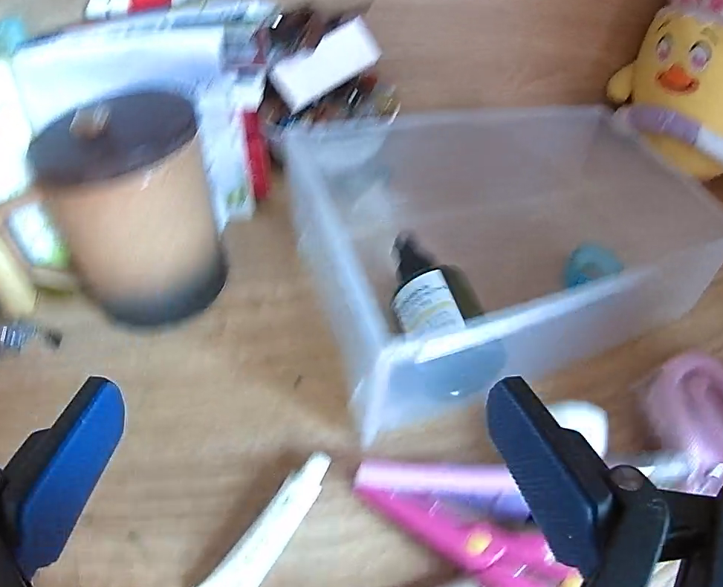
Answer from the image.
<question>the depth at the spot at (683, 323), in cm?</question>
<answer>It's roughly 26.0 cm from the lens.</answer>
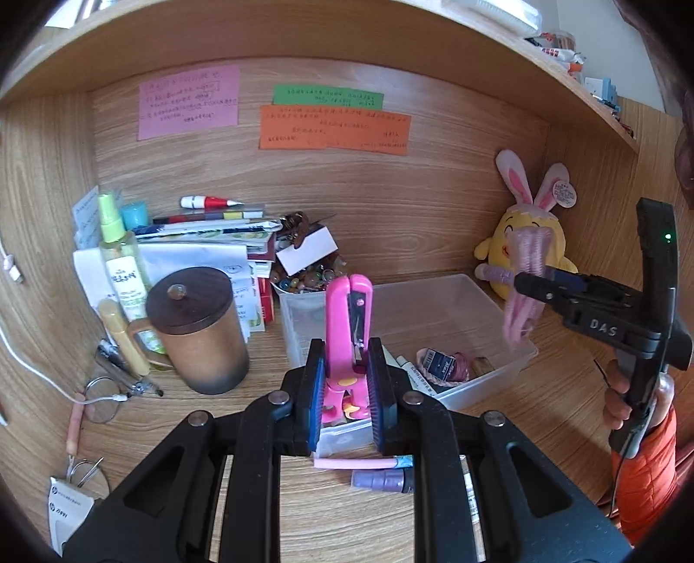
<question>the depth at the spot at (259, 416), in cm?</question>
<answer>It's roughly 6.7 cm from the lens.</answer>
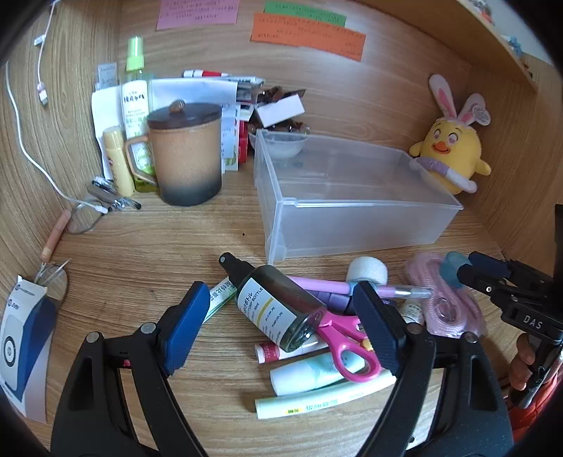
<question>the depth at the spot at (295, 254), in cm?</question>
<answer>It's roughly 21.0 cm from the lens.</answer>
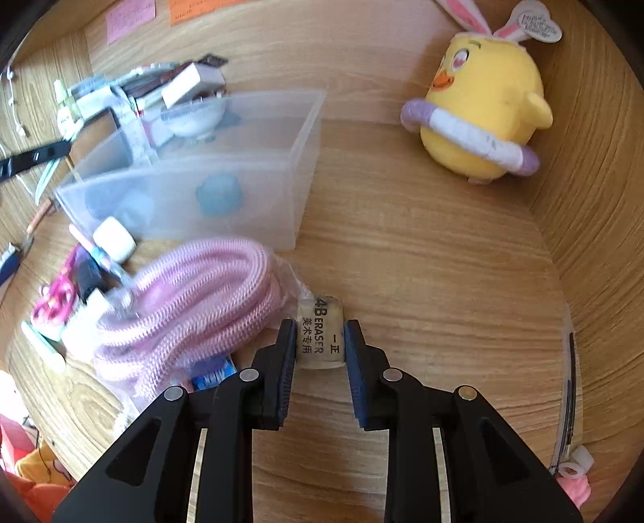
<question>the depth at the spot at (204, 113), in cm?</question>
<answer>It's roughly 22.7 cm from the lens.</answer>
